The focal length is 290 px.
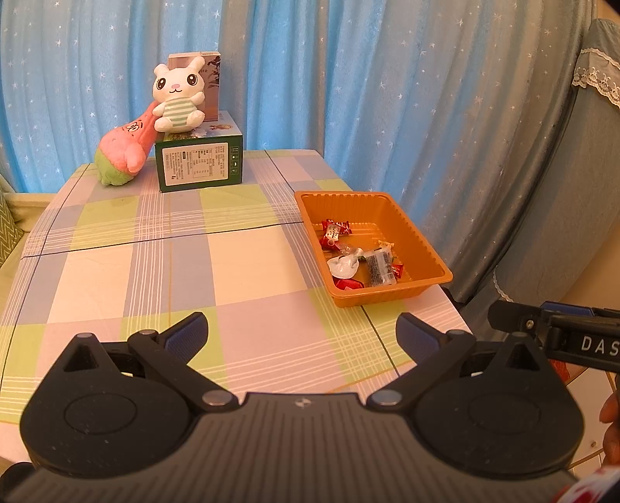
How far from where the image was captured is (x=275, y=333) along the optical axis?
393mm

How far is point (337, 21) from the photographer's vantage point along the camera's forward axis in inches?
27.92

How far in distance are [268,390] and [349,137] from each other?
0.921 m

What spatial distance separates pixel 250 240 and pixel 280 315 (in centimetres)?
17.6

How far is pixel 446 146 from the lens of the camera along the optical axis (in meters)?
1.004

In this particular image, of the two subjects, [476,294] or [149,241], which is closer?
[149,241]

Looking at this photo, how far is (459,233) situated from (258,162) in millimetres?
927

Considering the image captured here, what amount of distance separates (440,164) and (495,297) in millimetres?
678

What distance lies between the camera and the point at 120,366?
3.14 inches

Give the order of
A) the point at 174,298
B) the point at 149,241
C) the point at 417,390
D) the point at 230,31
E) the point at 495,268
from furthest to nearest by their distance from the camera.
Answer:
the point at 495,268, the point at 230,31, the point at 149,241, the point at 174,298, the point at 417,390

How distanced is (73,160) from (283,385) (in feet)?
4.081

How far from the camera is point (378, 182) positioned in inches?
41.93

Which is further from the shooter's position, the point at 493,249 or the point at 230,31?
the point at 493,249

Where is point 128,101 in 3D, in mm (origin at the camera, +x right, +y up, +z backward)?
(-614, 507, -796)

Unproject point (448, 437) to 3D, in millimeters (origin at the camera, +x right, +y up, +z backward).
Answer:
(29, -39, -43)

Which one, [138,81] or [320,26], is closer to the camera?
[320,26]

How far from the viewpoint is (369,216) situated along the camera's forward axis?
0.628 m

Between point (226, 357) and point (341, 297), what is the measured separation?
173 millimetres

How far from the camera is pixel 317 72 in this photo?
0.774 m

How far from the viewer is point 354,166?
107.4cm

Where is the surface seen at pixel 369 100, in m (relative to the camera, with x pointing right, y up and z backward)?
(0.236, 0.504, -0.902)

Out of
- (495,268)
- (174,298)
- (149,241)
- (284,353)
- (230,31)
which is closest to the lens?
(284,353)

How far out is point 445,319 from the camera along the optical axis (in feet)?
1.446
